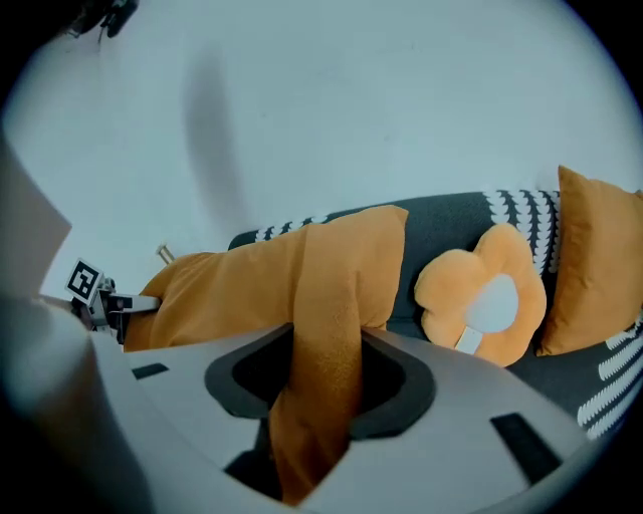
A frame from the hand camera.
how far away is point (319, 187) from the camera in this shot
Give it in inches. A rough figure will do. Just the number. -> 13
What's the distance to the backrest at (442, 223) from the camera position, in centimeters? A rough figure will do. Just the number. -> 24
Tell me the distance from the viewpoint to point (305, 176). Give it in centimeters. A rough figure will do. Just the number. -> 32
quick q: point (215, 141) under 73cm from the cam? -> yes
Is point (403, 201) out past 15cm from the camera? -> yes
